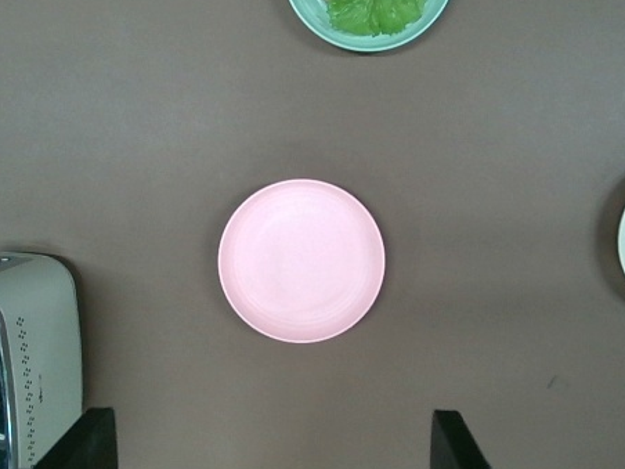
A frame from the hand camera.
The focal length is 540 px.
left or right of the jaws: the toaster
Left.
fingertips to the toaster, forward component along the approach axis only? [mm] Roughly is fine.
334 mm.
